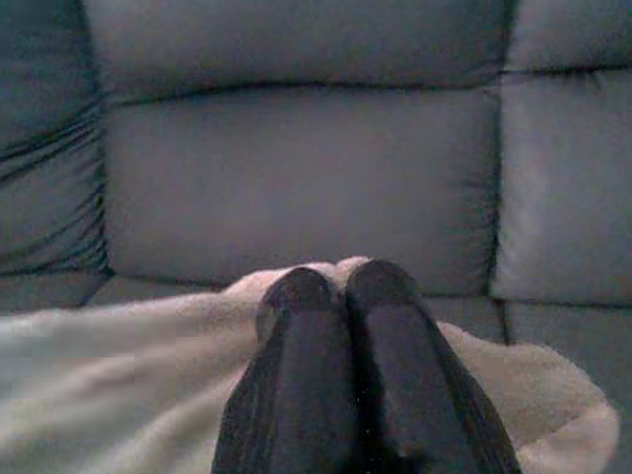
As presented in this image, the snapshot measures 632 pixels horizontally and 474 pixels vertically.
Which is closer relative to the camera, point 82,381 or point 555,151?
point 82,381

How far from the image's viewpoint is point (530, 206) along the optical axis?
1.999 ft

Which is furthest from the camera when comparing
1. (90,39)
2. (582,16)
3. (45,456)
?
(90,39)

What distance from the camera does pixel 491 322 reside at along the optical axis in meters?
0.608

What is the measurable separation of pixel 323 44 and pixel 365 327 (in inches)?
22.77

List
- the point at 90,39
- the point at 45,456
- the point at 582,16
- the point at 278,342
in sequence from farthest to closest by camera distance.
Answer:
the point at 90,39, the point at 582,16, the point at 45,456, the point at 278,342

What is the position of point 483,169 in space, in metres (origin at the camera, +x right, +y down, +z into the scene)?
(0.200, -0.080, 0.626)

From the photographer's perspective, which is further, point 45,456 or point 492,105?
point 492,105

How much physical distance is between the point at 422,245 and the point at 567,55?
26.3 cm

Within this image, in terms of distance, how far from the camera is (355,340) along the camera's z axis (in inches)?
2.96

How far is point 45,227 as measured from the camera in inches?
28.03

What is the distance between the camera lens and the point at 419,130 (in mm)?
626

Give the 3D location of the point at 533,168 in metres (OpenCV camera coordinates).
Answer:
(0.250, -0.079, 0.605)

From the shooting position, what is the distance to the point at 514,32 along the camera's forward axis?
58.8 centimetres

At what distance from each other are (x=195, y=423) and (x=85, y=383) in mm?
27

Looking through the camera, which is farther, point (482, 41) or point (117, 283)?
point (117, 283)

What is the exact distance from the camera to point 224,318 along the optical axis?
0.358 ft

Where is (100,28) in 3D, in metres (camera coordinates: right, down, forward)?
(-0.269, -0.259, 0.641)

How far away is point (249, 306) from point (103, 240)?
69.0 cm

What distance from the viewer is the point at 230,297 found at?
11.4 cm

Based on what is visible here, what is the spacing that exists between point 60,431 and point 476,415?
0.080 meters

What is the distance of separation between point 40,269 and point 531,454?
2.517ft

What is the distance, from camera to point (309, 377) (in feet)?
0.204
